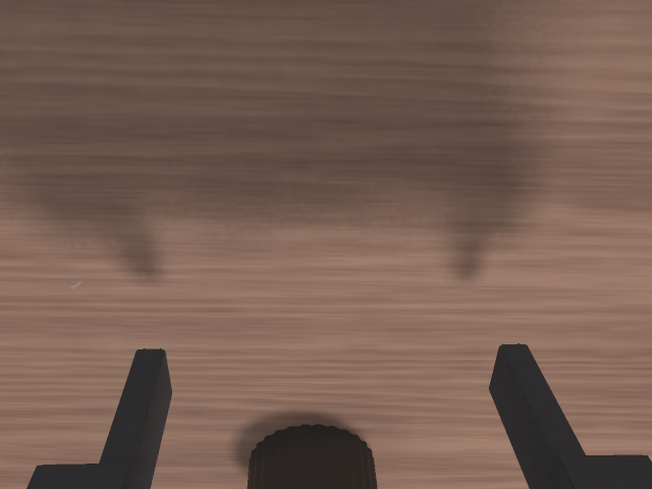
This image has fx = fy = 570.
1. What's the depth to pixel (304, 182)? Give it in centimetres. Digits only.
14.5
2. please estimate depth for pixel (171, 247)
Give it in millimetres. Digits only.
155
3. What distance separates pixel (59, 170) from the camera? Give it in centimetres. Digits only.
14.0
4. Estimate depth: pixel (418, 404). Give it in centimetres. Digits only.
19.8
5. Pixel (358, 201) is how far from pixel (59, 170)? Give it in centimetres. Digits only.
7.6
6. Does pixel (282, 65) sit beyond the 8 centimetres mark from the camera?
yes
